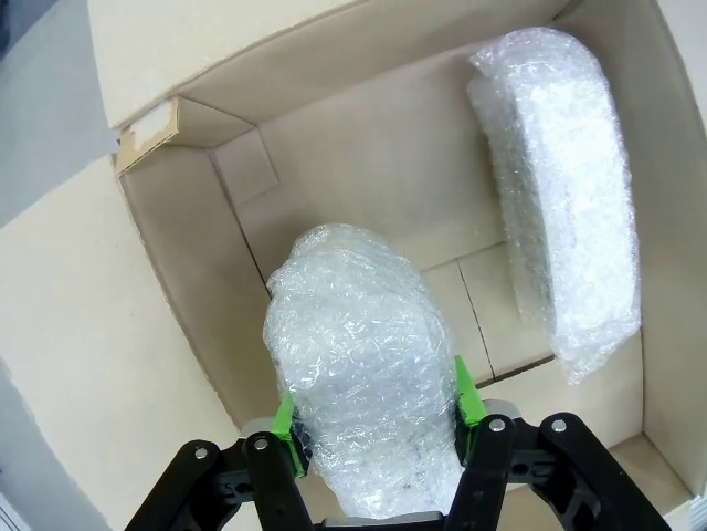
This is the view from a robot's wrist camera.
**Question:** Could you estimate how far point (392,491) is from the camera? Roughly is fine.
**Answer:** 5 inches

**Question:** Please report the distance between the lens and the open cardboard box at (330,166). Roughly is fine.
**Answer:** 9 inches

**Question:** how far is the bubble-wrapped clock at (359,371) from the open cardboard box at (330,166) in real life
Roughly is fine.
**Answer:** 6 inches

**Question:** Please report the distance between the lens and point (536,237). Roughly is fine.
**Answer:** 7 inches

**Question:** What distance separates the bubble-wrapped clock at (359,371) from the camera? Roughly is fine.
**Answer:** 5 inches

